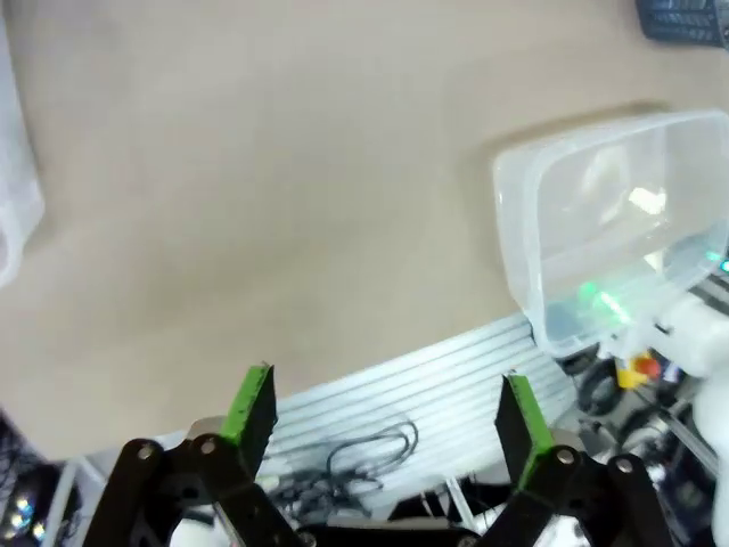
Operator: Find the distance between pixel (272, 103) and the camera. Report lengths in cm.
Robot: around 32.2 cm
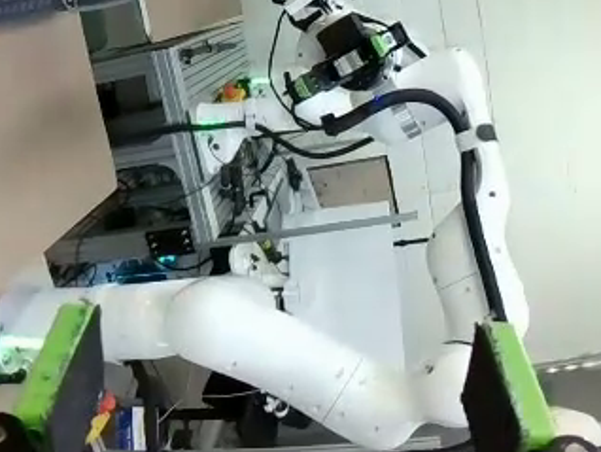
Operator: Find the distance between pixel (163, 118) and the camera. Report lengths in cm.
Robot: around 197.3 cm
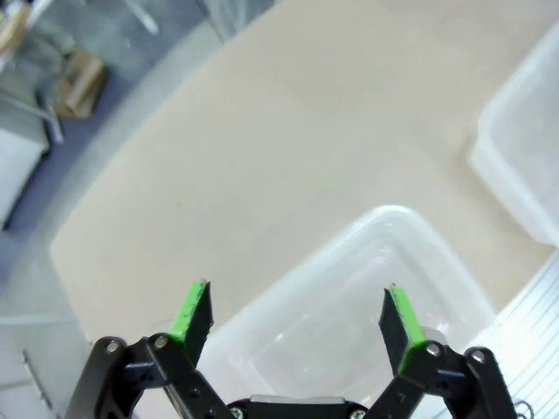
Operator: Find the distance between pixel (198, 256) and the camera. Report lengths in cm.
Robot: around 44.7 cm
